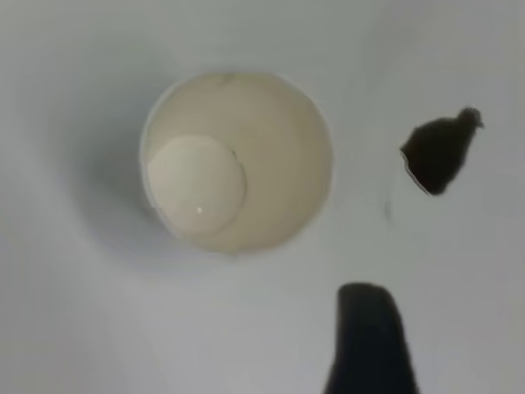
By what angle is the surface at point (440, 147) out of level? 0°
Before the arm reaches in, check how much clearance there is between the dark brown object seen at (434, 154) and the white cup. 5.2cm
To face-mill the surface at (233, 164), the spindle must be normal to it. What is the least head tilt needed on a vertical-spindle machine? 3°
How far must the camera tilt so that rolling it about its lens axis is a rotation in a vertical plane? 74°
